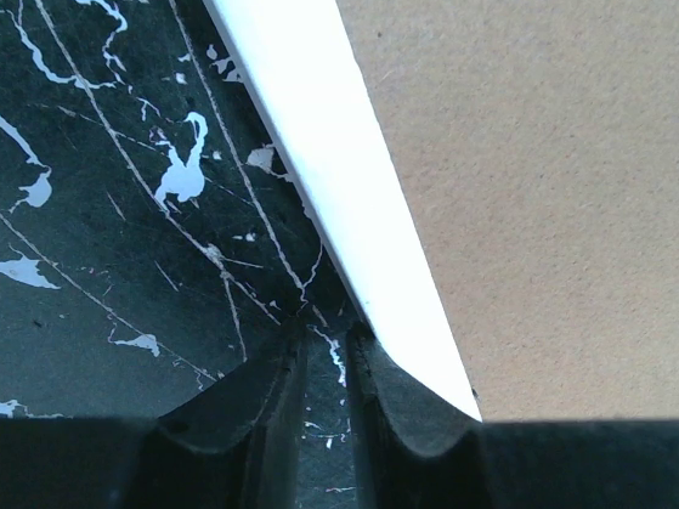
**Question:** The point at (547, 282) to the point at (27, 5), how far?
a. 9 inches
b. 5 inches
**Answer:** b

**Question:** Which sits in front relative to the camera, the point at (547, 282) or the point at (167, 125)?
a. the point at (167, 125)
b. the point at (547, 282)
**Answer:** a

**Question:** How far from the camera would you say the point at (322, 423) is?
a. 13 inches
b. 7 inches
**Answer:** b

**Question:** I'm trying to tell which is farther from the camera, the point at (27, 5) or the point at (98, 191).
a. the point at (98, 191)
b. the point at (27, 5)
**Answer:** a

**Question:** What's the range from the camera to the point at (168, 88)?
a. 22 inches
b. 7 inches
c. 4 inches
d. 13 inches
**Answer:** c

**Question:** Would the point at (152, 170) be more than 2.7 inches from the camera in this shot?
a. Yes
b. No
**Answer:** a

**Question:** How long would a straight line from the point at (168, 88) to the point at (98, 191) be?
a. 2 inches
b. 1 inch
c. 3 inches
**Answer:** b

